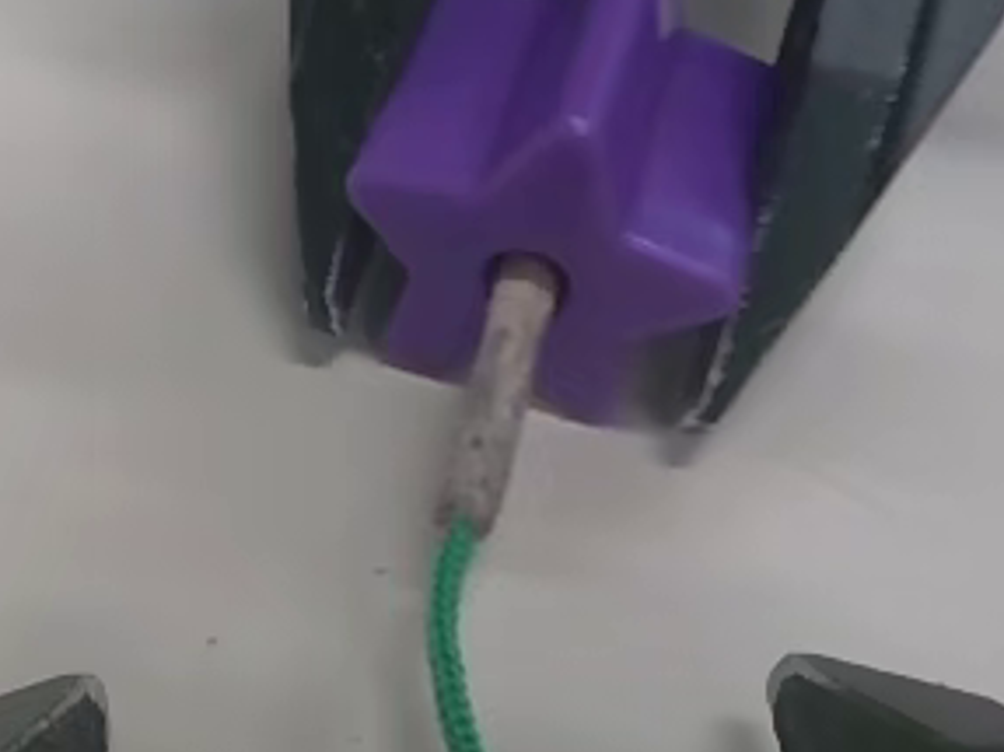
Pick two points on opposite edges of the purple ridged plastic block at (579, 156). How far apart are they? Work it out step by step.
Actual size ≈ 3.0 cm
Endpoints: (391, 102), (750, 206)
Size in the image = √((750 - 391)² + (206 - 102)²) = 374 px
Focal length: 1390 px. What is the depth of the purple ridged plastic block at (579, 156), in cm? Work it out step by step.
Distance = focal length × actual size / size in the image = 1390 × 3.0 / 374 = 11.1 cm
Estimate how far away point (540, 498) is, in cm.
11.9
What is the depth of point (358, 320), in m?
0.126
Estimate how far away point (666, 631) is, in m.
0.112
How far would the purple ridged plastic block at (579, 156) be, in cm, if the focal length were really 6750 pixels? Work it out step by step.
Distance = focal length × actual size / size in the image = 6750 × 3.0 / 374 = 54.1 cm
